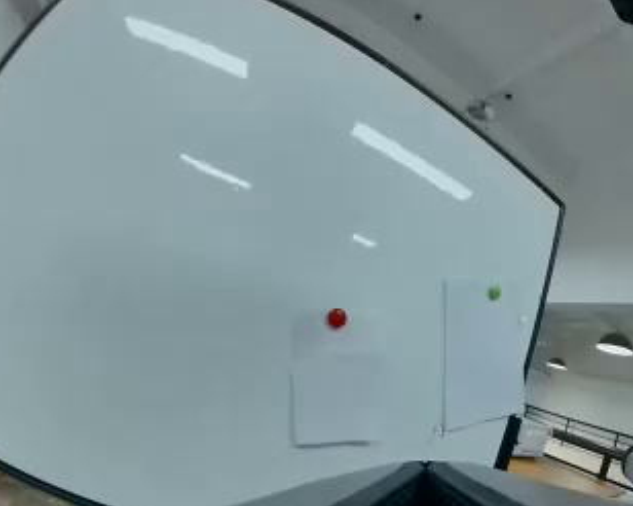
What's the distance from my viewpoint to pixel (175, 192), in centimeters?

Roughly 46 cm

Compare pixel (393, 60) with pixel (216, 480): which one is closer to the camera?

Pixel (216, 480)

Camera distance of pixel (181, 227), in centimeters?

Roughly 46 cm

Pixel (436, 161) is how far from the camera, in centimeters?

Roughly 56 cm

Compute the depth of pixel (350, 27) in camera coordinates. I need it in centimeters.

Roughly 258 cm

